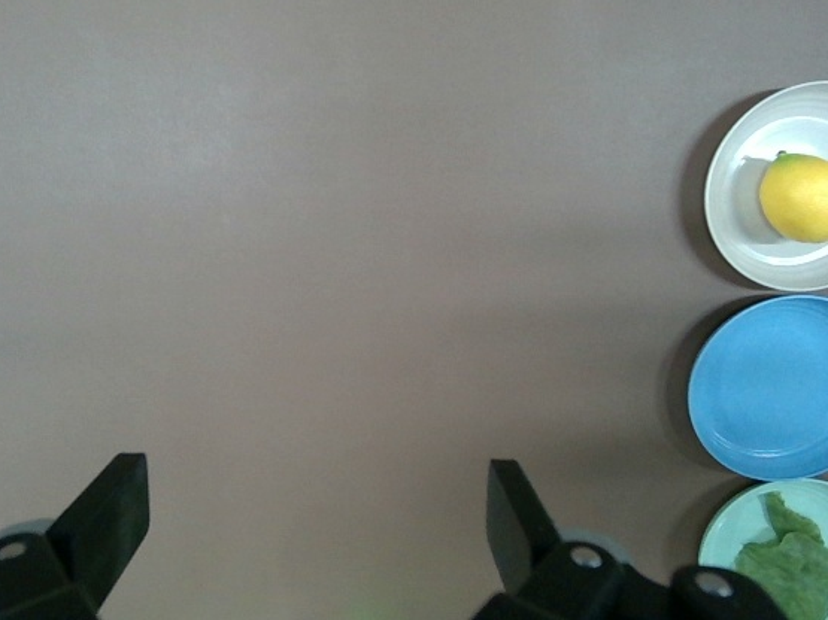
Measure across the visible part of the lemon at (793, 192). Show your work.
Actual size ≈ 8.2 cm
Edge pixels: (793, 154), (793, 239)
Size in the image = 239 − 154 = 85 px
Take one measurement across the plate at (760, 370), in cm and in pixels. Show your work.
Actual size ≈ 18.9 cm
Edge pixels: (757, 303), (757, 477)
Size in the image = 477 − 303 = 174 px
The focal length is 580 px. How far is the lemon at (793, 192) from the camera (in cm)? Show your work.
Distance = focal length × actual size ÷ size in the image = 580 × 8.2 ÷ 85 = 56.0 cm
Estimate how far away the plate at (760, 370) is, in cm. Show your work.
Distance = focal length × actual size ÷ size in the image = 580 × 18.9 ÷ 174 = 63.0 cm
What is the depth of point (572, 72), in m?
0.557
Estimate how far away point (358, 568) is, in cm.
64.9
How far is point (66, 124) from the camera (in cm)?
57.6
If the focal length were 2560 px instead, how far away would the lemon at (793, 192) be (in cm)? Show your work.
Distance = focal length × actual size ÷ size in the image = 2560 × 8.2 ÷ 85 = 247.0 cm
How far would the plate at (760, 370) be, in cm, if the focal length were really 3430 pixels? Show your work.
Distance = focal length × actual size ÷ size in the image = 3430 × 18.9 ÷ 174 = 372.6 cm
